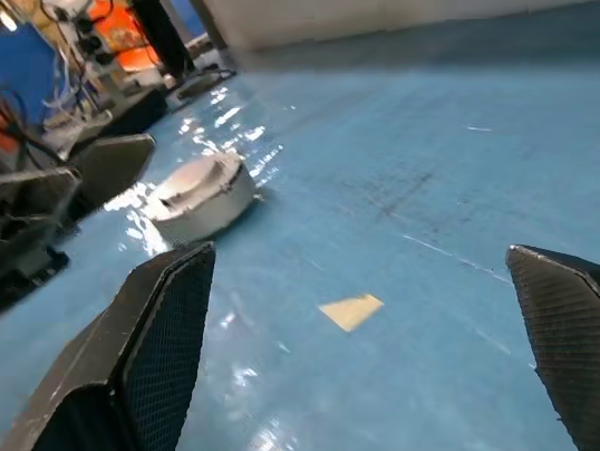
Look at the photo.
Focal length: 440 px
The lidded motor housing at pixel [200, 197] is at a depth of 347 millimetres.
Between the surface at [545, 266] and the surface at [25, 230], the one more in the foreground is the surface at [545, 266].
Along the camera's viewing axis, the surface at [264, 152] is 462 millimetres out.
